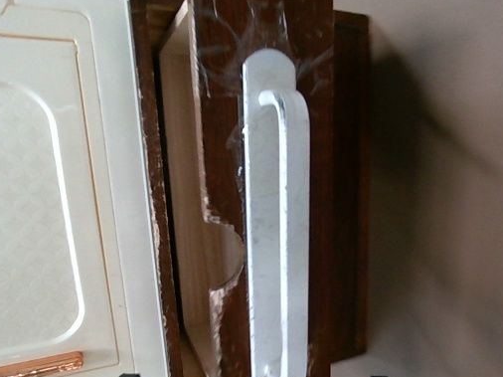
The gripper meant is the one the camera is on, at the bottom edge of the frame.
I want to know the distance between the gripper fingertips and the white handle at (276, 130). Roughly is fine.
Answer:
0.11 metres
